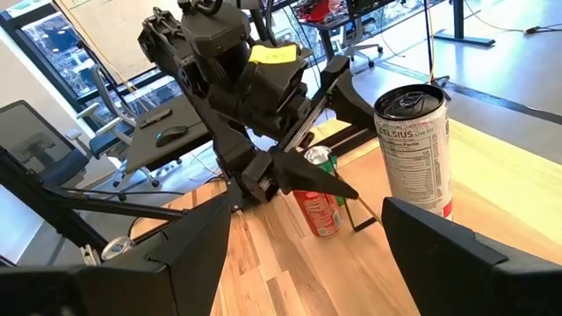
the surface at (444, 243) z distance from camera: 0.07 meters
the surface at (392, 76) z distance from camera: 2.77 meters
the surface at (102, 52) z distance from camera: 2.69 meters
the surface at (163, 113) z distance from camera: 1.28 meters
